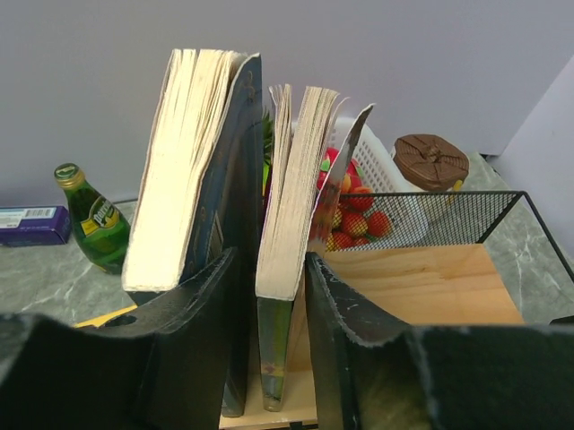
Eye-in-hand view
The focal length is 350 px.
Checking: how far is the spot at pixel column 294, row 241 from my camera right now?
12.8cm

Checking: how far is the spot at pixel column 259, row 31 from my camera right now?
44.2cm

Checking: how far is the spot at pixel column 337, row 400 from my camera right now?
6.5cm

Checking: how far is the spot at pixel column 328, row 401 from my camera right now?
7.8cm

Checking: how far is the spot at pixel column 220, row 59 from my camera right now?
13.6cm

